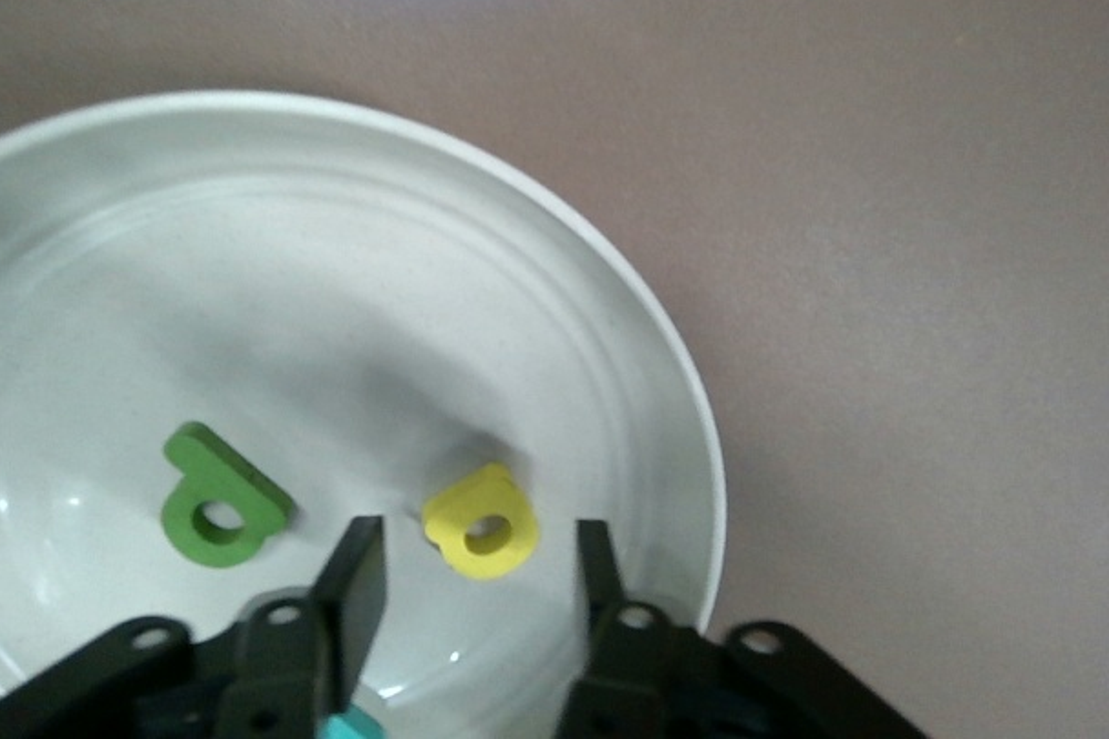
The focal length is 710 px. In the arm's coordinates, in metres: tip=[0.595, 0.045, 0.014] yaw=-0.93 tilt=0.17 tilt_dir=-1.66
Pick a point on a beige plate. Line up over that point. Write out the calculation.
Beige plate: pixel (309, 117)
Spot straight below the gripper: (481, 545)
Offset right in the image ≈ -0.031 m
Offset up in the image ≈ 0.099 m
Image right, in the arm's axes = (cos(yaw), sin(yaw)) = (cos(-0.93), sin(-0.93)) = (0.598, -0.802)
Image up, in the arm's axes = (-sin(yaw), cos(yaw)) = (0.802, 0.598)
Move = offset right × image right + offset up × image up = -0.031 × (0.598, -0.802) + 0.099 × (0.802, 0.598) = (0.061, 0.084) m
Goal = tip + move = (0.595, 0.045) + (0.061, 0.084) = (0.656, 0.129) m
Distance to move = √(0.061² + 0.084²) = 0.104 m
Already lined up (within 0.02 m)? 0.104 ≥ 0.02, so no
